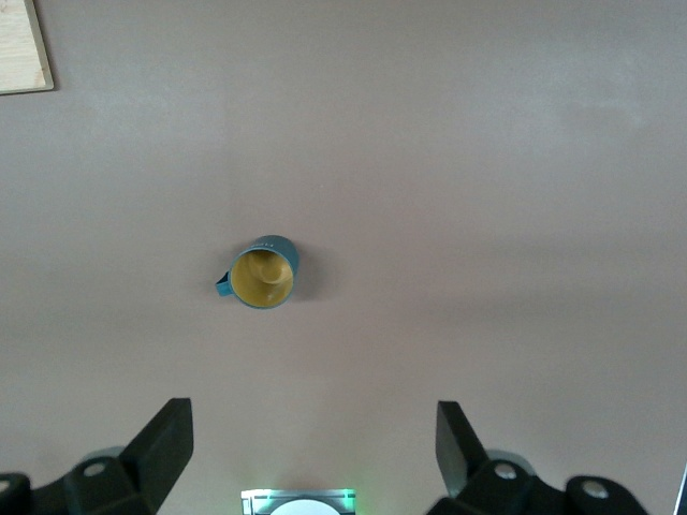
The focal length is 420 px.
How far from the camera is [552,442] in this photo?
70.4cm

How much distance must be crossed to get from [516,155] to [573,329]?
293 millimetres

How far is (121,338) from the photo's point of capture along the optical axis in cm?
64.3

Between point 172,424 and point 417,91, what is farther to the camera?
point 417,91

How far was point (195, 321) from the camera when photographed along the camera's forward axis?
63.8 cm

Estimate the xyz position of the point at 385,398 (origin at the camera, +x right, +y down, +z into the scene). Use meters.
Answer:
(0.065, 0.228, 0.677)

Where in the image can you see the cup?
(263,274)

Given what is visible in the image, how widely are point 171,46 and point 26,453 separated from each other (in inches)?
27.43

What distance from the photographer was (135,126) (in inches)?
22.17

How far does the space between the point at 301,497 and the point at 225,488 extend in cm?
13.2

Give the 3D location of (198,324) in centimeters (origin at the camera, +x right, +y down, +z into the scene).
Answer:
(-22.8, 10.1, 63.9)

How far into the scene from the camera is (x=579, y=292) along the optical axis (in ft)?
2.083

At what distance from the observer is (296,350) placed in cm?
65.3

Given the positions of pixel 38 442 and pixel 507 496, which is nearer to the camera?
pixel 507 496

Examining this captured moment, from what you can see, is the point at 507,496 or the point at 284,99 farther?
the point at 284,99

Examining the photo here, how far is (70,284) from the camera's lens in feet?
2.030

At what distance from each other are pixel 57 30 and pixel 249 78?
0.822 ft

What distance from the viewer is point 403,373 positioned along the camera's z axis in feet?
2.186
